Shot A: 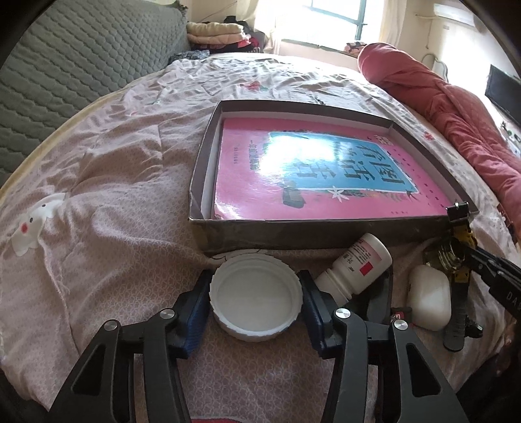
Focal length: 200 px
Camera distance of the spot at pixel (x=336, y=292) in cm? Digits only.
10.2

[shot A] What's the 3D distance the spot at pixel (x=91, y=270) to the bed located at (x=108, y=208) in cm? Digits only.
5.4

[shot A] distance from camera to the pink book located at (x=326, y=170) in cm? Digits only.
18.9

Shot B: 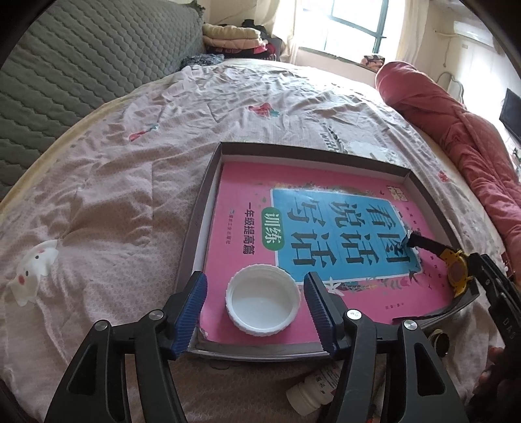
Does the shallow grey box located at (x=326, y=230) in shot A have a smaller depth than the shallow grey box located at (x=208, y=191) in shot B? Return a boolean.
True

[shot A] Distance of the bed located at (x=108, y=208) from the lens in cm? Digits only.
13.2

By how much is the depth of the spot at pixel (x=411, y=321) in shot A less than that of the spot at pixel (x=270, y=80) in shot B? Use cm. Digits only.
47.9

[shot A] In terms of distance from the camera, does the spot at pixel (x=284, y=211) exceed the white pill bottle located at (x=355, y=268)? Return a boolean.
True

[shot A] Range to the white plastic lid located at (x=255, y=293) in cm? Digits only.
10.1

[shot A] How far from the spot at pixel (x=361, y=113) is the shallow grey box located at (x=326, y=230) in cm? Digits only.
27.5

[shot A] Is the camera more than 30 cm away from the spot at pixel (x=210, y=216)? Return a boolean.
False

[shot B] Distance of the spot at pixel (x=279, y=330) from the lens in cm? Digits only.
11.3

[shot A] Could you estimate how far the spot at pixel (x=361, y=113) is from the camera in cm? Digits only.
26.3

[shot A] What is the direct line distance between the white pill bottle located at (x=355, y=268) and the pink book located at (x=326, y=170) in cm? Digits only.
11.8

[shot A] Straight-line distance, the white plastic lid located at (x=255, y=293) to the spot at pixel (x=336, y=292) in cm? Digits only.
4.4

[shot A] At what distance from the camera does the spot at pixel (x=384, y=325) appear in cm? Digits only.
6.6

